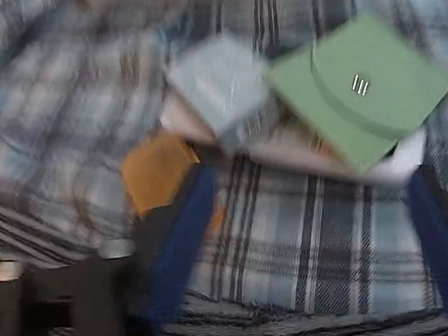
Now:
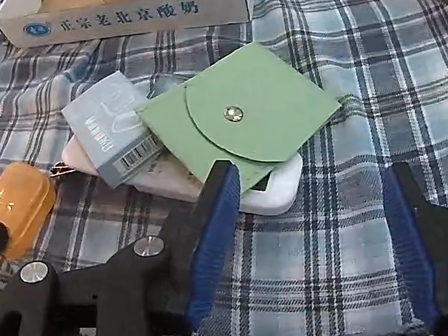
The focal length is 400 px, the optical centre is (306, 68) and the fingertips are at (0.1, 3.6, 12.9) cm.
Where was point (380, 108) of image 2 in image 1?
out of view
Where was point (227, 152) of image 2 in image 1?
[358, 122]
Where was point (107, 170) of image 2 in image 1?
[227, 134]
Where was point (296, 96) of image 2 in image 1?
[416, 71]
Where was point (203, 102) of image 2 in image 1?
[329, 70]
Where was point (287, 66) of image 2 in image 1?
[402, 42]
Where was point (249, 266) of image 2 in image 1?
[368, 239]
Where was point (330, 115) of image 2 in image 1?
[447, 91]
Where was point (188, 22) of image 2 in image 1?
out of view
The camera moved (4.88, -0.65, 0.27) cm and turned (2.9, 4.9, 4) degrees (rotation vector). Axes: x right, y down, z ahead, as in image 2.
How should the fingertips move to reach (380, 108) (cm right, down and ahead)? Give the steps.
Same point in image 1: out of view, so can't triangulate
Depth ≈ 23.5 cm
Right of the camera = (x - centre x) * depth / focal length = (380 - 306) * 23.5 / 400 = 4.3 cm
Down from the camera = (y - centre y) * depth / focal length = (108 - 68) * 23.5 / 400 = 2.4 cm
Offset = (right, down, depth) - fingertips = (4.3, 2.4, 23.5) - (0.1, 3.6, 12.9) = (4.2, -1.2, 10.6) cm
Between the fingers? no
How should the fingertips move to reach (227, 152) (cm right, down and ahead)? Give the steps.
Same point in image 1: (358, 122)
Lens distortion: small
Without the rotation = (358, 122) rotated by (-2.9, -4.9, -4) degrees = (328, 140)
Disparity in x = 328 - 227 = 101 px
Pixels from centre = 328 - 306 = 22 px
Depth = (focal length * move right - pixels from centre * move ahead) / disparity = (400 * 4.88 - 22 * 0.27) / 101 = (1952 - 5.94) / 101 = 1946.06 / 101 = 19.3 cm
Right of the camera = (x - centre x) * depth / focal length = (227 - 306) * 19.3 / 400 = -3.8 cm
Down from the camera = (y - centre y) * depth / focal length = (152 - 68) * 19.3 / 400 = 4.1 cm
Offset = (right, down, depth) - fingertips = (-3.8, 4.1, 19.3) - (0.1, 3.6, 12.9) = (-3.9, 0.5, 6.4) cm
Between the fingers? no
